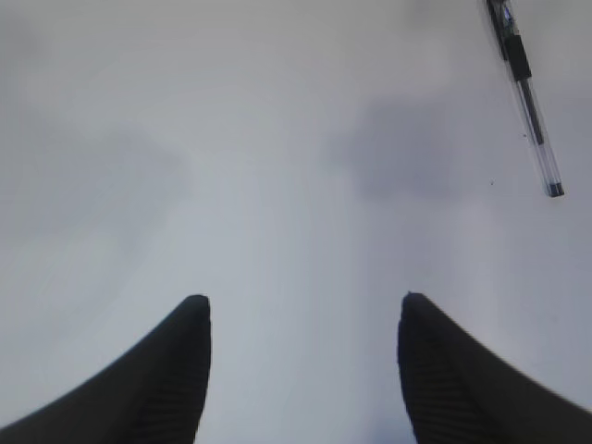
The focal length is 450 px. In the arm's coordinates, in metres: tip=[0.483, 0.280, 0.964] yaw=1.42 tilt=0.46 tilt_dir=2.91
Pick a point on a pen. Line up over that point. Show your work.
Pen: pixel (549, 166)
Spot straight below the gripper: (289, 278)
Gap right in the image ≈ 0.177 m
Gap up in the image ≈ 0.078 m
Image right, in the arm's axes = (cos(yaw), sin(yaw)) = (cos(1.42), sin(1.42)) = (0.150, 0.989)
Image up, in the arm's axes = (-sin(yaw), cos(yaw)) = (-0.989, 0.150)
Move = gap right × image right + gap up × image up = 0.177 × (0.150, 0.989) + 0.078 × (-0.989, 0.150) = (-0.051, 0.187) m
Goal = tip + move = (0.483, 0.280) + (-0.051, 0.187) = (0.432, 0.467) m
Distance to move = √((-0.051)² + 0.187²) = 0.194 m
Lined up before the move (within 0.02 m)? 0.194 ≥ 0.02, so no
